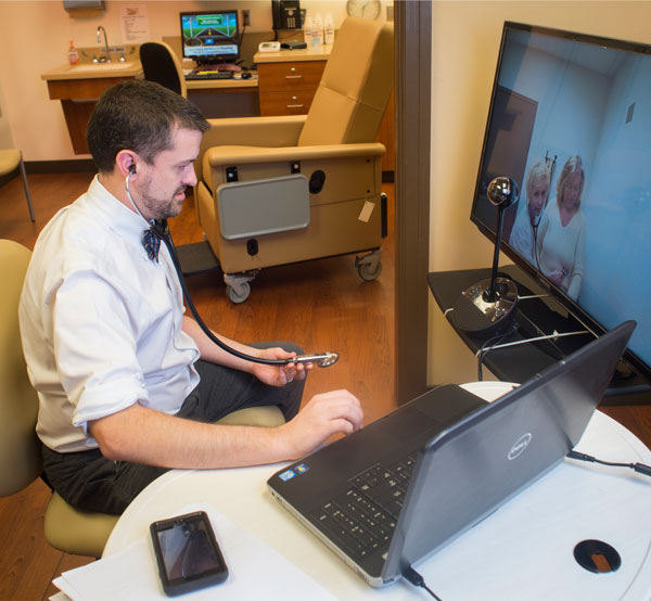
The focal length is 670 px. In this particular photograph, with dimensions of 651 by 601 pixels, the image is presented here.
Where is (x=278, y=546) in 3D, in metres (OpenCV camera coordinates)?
(-0.06, 0.29, 0.80)

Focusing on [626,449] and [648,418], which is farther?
[648,418]

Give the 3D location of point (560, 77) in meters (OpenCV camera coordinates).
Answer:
(0.44, -0.42, 1.26)

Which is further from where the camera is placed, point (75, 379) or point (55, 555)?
point (55, 555)

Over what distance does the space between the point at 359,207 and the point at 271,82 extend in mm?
1587

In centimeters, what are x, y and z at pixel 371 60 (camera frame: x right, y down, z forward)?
(18, -95, 266)

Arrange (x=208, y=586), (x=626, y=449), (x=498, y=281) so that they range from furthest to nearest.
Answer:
(x=498, y=281) > (x=626, y=449) > (x=208, y=586)

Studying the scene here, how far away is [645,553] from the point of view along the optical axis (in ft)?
2.56

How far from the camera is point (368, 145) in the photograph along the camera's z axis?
285 centimetres

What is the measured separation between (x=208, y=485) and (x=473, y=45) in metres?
1.27

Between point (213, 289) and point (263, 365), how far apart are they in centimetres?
170

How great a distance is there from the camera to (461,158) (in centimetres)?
178

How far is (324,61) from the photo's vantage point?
4.09 m

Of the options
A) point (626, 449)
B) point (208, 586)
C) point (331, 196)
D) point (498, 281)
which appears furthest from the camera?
point (331, 196)

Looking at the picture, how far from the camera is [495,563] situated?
77cm

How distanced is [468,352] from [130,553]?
141cm

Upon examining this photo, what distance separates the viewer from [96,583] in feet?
2.43

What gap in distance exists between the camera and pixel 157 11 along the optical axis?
4.55 m

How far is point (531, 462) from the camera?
823 mm

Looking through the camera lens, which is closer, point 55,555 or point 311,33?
point 55,555

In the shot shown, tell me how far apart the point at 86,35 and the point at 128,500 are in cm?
434

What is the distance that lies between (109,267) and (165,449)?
1.06 feet

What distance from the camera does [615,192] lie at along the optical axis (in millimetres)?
1101
